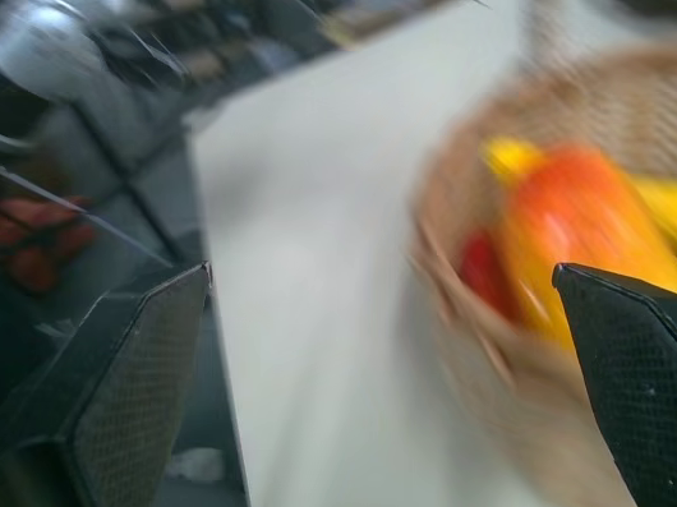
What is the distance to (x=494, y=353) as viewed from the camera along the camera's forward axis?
0.15 m

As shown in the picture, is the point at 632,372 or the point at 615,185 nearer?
the point at 632,372

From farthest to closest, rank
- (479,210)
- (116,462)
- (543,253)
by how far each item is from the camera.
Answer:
1. (479,210)
2. (543,253)
3. (116,462)

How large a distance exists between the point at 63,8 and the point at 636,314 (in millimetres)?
326

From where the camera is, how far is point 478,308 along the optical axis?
15.4 centimetres

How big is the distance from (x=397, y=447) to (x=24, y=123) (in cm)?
29.6

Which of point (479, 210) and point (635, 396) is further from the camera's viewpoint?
point (479, 210)

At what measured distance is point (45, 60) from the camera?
11.59 inches

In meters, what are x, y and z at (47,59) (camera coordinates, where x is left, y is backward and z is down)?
(0.171, -0.294, -0.115)

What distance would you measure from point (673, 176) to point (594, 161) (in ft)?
0.36

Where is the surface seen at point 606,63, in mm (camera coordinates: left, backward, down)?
(-134, -244, -95)

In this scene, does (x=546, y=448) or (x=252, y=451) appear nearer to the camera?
(x=546, y=448)

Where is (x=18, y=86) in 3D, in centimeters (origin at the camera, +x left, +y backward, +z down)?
(19.3, -30.2, -10.1)

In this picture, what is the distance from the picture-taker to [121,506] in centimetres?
6.4

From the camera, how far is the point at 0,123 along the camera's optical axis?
31.3cm

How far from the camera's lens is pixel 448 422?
236mm

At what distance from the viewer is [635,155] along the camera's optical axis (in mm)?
268

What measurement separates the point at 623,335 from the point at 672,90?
0.745ft

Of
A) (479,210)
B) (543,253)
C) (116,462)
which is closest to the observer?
(116,462)

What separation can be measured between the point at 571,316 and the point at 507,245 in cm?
9.9

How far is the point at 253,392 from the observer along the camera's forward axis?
288mm

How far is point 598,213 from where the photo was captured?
0.18 m

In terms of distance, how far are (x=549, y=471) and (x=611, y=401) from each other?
0.430 ft
